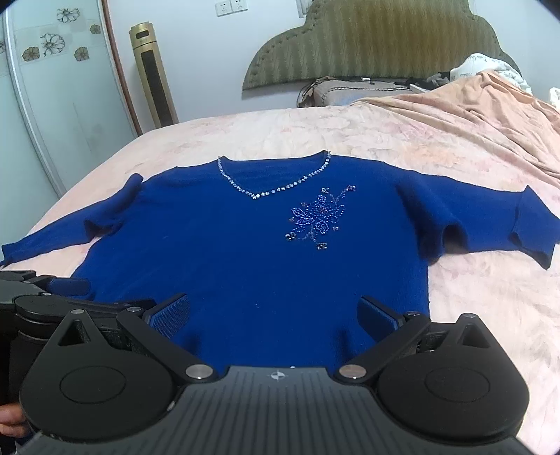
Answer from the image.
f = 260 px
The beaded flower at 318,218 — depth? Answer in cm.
28.7
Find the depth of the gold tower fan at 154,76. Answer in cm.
103.1
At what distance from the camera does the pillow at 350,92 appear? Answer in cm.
92.1
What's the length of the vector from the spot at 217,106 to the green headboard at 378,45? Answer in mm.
1001
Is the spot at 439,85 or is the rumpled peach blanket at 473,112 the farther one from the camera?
spot at 439,85
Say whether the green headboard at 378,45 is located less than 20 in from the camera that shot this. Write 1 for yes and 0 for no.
0
